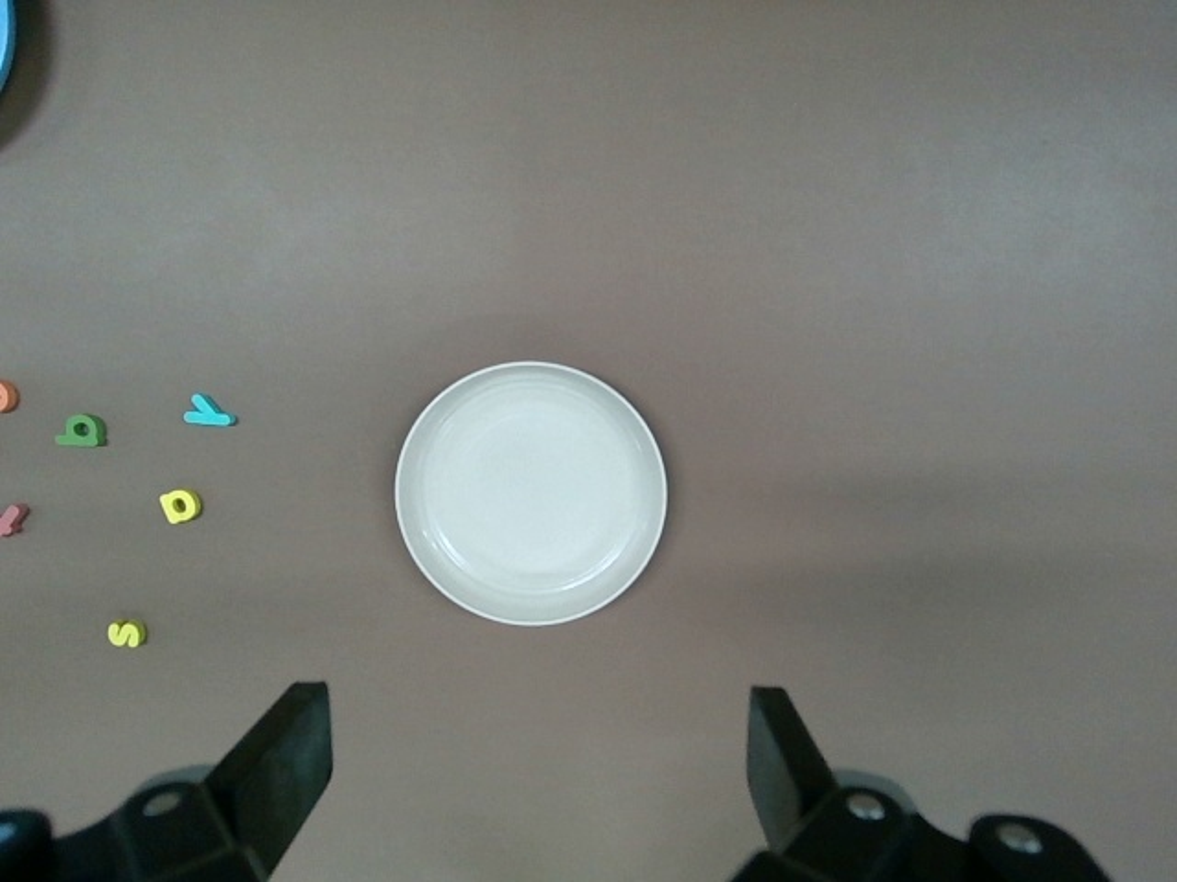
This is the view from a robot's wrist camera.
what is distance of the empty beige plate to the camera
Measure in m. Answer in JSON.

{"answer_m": 0.540}

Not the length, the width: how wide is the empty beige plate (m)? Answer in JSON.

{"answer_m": 0.201}

